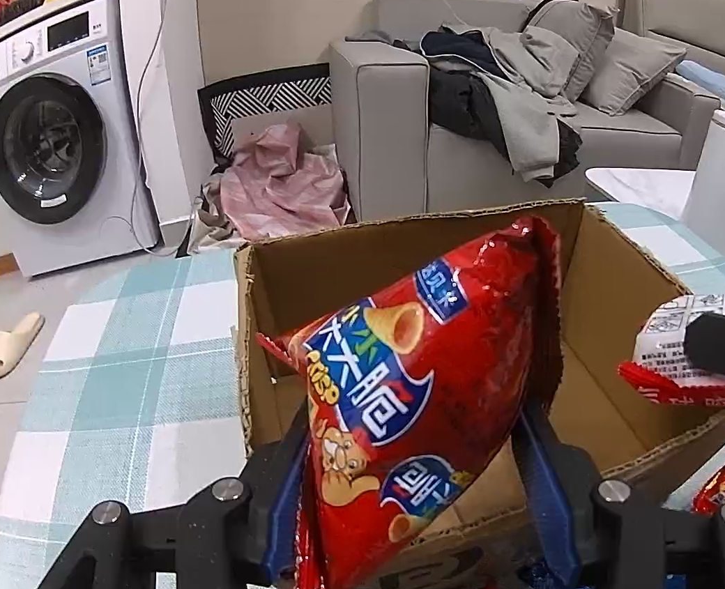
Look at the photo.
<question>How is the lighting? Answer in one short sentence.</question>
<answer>The scene is brightly and evenly lit.</answer>
<question>depth of the red chip bag near 412,388
Use a full sentence.</question>
<answer>The distance between the camera and the red chip bag near 412,388 comes out to 8.8cm.</answer>
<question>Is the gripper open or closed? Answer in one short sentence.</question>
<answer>The gripper is closed around a red snack bag.</answer>
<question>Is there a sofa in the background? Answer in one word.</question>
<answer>Yes</answer>
